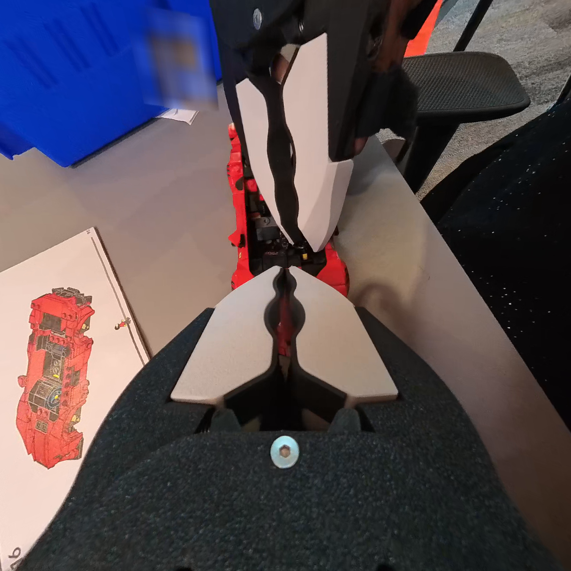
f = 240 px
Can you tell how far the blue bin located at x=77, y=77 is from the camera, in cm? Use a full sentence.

The depth of the blue bin located at x=77, y=77 is 16 cm.

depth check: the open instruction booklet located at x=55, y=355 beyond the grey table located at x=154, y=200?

nope

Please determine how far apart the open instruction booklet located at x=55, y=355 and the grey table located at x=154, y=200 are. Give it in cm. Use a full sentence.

The distance from the open instruction booklet located at x=55, y=355 to the grey table located at x=154, y=200 is 13 cm.

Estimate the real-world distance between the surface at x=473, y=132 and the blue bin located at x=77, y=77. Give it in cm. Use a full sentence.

Measured in 3D, the distance from the surface at x=473, y=132 to the blue bin located at x=77, y=77 is 151 cm.

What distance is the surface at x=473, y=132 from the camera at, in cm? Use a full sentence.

The distance from the camera to the surface at x=473, y=132 is 112 cm.

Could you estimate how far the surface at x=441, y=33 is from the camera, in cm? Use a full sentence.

The surface at x=441, y=33 appears at a camera distance of 131 cm.

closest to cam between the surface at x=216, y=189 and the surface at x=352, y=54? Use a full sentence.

In the comparison between the surface at x=216, y=189 and the surface at x=352, y=54, the closer to the camera is the surface at x=352, y=54.

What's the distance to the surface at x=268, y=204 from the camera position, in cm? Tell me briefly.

The surface at x=268, y=204 is at a depth of 15 cm.

